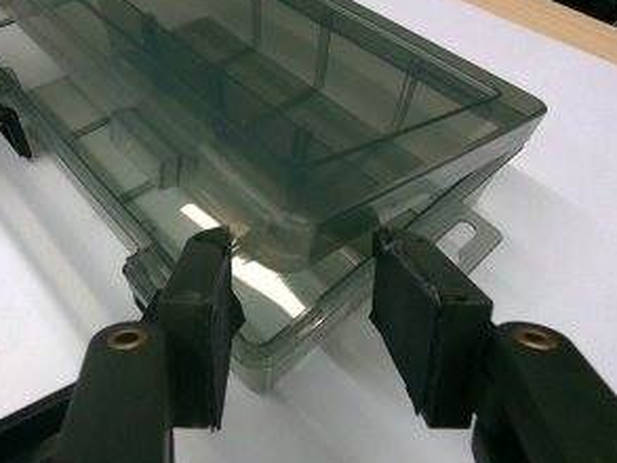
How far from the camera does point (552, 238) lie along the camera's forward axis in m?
0.192

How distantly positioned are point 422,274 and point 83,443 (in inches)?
2.35

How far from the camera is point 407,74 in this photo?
0.193m

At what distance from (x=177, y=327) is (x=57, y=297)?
107mm

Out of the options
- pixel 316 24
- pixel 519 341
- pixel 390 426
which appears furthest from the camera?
pixel 316 24

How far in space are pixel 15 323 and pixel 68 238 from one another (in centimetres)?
3.7

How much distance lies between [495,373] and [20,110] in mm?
180

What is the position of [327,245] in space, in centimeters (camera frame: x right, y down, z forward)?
(0.4, 0.3, 9.6)

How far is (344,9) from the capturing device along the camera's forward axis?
20.2 cm

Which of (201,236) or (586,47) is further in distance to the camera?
(586,47)

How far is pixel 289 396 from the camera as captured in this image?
5.61 inches

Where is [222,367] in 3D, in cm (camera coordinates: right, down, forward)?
(-1.6, 2.4, 8.1)

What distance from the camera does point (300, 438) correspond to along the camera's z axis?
13.6 cm

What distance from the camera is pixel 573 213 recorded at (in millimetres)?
202

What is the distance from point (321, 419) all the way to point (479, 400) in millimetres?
77

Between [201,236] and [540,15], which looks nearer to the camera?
[201,236]

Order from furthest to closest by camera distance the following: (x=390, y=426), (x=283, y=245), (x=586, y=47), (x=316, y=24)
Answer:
1. (x=586, y=47)
2. (x=316, y=24)
3. (x=390, y=426)
4. (x=283, y=245)

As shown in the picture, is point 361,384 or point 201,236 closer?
point 201,236

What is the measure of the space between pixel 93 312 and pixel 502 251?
0.507 feet

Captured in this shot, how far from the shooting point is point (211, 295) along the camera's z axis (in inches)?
2.87

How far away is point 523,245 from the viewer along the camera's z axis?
0.189 m

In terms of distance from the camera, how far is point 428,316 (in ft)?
0.253

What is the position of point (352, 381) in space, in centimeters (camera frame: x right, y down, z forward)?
(1.4, 4.8, 14.8)
